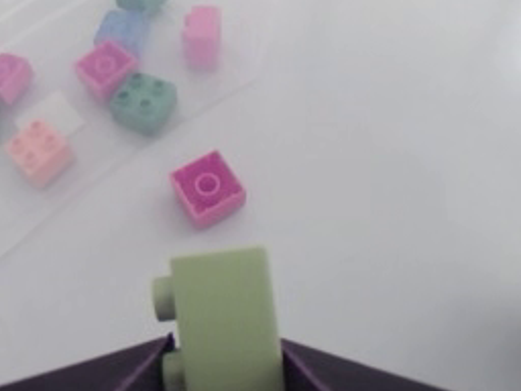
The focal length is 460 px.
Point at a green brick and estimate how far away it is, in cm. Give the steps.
Position in the image: (222, 330)
Edges: (175, 338), (276, 325)
Size in the image = √((276 - 175)² + (338 - 325)²) = 102 px
Real size ≈ 2.0 cm
Depth = focal length × real size / size in the image = 460 × 2.0 / 102 = 9.0 cm
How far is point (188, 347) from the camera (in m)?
0.090
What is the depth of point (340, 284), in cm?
25.3
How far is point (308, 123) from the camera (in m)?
0.291
